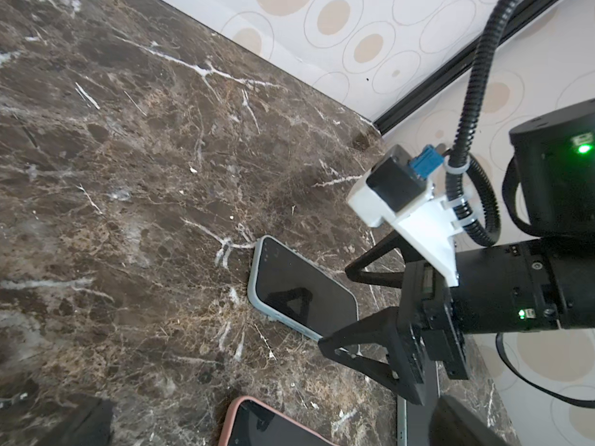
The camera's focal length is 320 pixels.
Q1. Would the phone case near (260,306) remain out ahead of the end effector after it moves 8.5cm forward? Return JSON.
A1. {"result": true}

